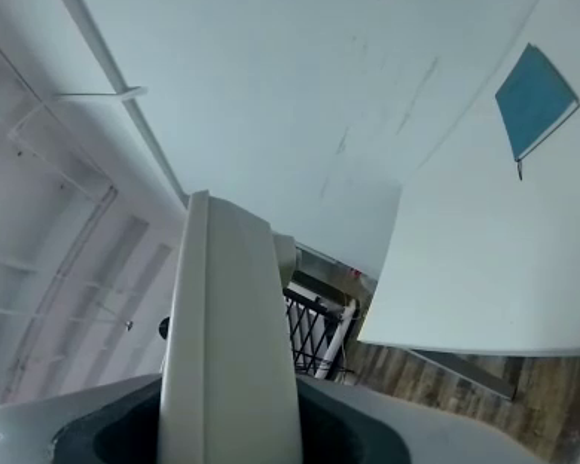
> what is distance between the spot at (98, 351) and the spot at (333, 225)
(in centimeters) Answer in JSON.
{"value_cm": 444.9}
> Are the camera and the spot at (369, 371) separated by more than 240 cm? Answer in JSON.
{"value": false}
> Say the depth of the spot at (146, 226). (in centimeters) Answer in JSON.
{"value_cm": 327.6}
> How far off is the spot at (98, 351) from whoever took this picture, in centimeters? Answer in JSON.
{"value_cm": 270.8}
